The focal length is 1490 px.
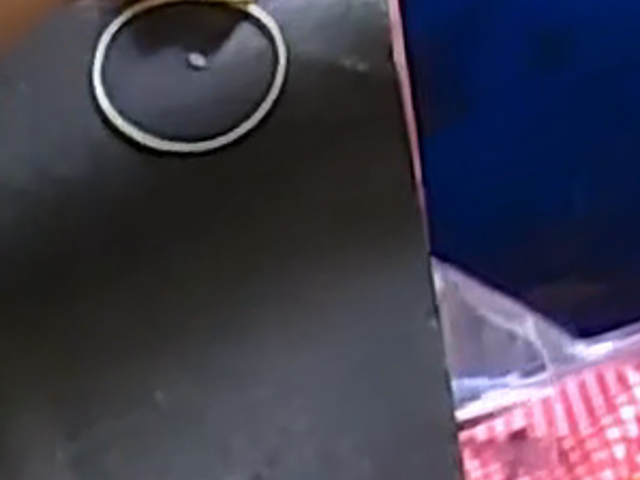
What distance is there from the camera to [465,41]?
0.88 m

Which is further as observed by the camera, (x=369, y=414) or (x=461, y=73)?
(x=461, y=73)

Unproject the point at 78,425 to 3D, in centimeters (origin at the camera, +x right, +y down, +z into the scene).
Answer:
(-6.1, 4.6, 36.9)

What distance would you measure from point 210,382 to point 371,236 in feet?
0.21

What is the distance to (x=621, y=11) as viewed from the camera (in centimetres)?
89.0

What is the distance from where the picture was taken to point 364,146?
420 mm

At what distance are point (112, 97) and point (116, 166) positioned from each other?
0.063 feet

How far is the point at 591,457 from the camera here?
0.45 metres

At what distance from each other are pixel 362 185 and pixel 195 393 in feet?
0.26

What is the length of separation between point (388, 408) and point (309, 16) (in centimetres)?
12.2

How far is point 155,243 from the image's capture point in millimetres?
403

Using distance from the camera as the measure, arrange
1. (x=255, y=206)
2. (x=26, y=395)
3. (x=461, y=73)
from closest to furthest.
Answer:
(x=26, y=395) < (x=255, y=206) < (x=461, y=73)

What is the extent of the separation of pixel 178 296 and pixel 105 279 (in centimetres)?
2.0

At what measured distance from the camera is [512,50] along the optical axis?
898 mm

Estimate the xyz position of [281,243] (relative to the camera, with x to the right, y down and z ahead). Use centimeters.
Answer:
(-1.1, 0.1, 40.7)

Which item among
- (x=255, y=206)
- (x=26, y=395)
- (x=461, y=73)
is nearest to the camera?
(x=26, y=395)

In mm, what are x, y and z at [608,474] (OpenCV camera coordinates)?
(86, 70, 450)

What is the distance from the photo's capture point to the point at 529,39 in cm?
89.5

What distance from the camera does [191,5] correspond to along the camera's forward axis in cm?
43.0

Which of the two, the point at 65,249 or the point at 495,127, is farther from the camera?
the point at 495,127

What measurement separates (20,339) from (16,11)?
92mm

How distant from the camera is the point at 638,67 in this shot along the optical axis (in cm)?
93.7

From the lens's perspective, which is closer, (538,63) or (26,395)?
(26,395)
